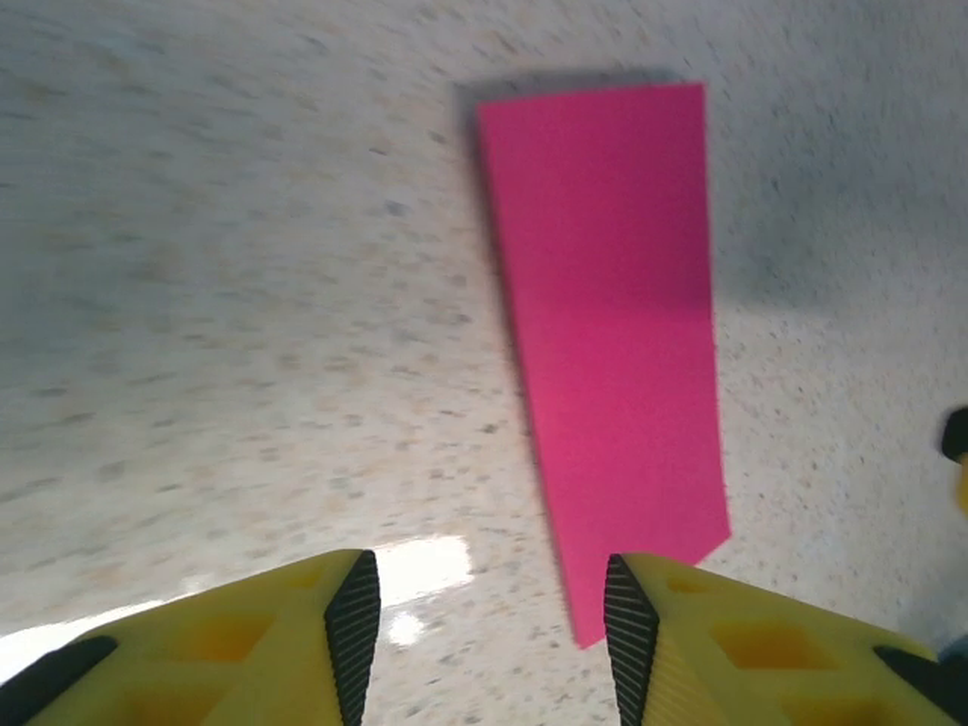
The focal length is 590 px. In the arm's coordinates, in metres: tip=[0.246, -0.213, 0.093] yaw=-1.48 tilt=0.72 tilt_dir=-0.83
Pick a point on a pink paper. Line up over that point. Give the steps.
Pink paper: pixel (596, 174)
Where the gripper would land: (320, 472)
Offset right in the image ≈ 0.096 m
Offset up in the image ≈ 0.092 m
Image right, in the arm's axes = (cos(yaw), sin(yaw)) = (cos(-1.48), sin(-1.48)) = (0.091, -0.996)
Image up, in the arm's axes = (-sin(yaw), cos(yaw)) = (0.996, 0.091)
Move = offset right × image right + offset up × image up = 0.096 × (0.091, -0.996) + 0.092 × (0.996, 0.091) = (0.100, -0.087) m
Target = tip + move = (0.246, -0.213) + (0.100, -0.087) = (0.346, -0.300) m
Distance to move = √(0.100² + (-0.087)²) = 0.133 m
Lined up before moving (within 0.02 m)? 0.133 ≥ 0.02, so no
